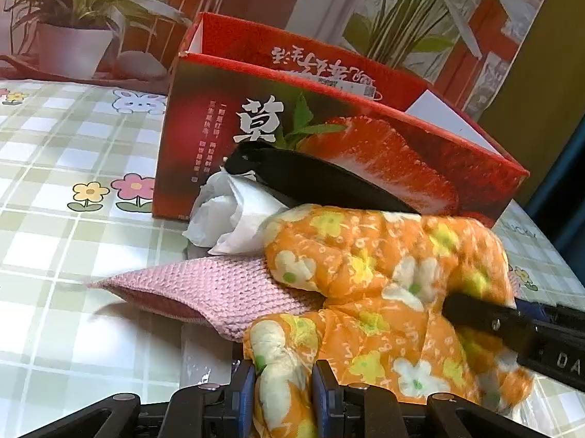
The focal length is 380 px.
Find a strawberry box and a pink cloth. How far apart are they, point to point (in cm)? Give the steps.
Strawberry box: at (247, 81), depth ≈ 21.2 cm
Pink cloth: at (218, 291), depth ≈ 19.4 cm
Offset across the image ≈ 12.7 cm
Depth offset = 21.2 − 19.4 = 1.8 cm
Straight-line distance = √(offset across the image² + depth offset²) = √(12.7² + 1.8²) = 12.8 cm
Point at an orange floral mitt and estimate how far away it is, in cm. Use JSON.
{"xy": [385, 270], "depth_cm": 19.4}
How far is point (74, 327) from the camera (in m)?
0.192
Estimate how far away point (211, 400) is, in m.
0.097
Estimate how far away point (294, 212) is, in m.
0.203
